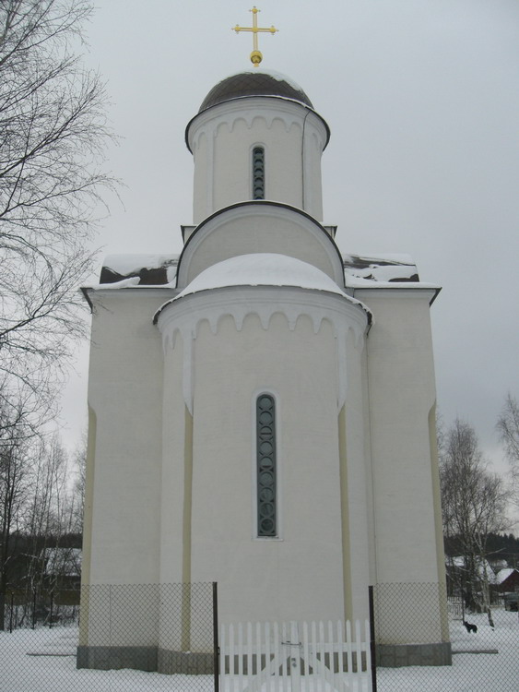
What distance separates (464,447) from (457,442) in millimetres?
684

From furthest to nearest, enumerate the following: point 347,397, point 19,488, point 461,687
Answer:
point 19,488 > point 347,397 > point 461,687

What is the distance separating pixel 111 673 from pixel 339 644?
5173mm

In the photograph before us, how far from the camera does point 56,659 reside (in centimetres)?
1365

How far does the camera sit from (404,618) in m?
12.7

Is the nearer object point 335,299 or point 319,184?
point 335,299

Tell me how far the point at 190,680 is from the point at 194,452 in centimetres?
348

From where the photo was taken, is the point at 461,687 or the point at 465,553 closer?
the point at 461,687

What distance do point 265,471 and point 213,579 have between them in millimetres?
1862

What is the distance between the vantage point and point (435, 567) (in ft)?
42.9

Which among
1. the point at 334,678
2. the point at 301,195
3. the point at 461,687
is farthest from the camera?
the point at 301,195

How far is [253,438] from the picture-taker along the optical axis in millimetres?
11742

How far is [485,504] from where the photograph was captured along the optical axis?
29.0 meters

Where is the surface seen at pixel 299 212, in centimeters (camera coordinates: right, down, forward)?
(78, -264, 1416)

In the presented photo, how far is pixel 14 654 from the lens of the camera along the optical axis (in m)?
14.4

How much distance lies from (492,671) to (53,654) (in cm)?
843

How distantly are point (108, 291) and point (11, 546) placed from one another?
31.1 metres

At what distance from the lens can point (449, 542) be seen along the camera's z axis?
34.2 meters

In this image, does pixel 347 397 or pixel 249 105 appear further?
pixel 249 105

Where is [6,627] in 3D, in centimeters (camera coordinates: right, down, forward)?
(-841, 938, 2383)

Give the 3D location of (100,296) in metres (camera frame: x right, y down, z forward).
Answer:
(-3.18, -0.98, 14.27)

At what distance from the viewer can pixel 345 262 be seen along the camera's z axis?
15.6m

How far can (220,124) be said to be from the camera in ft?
55.7
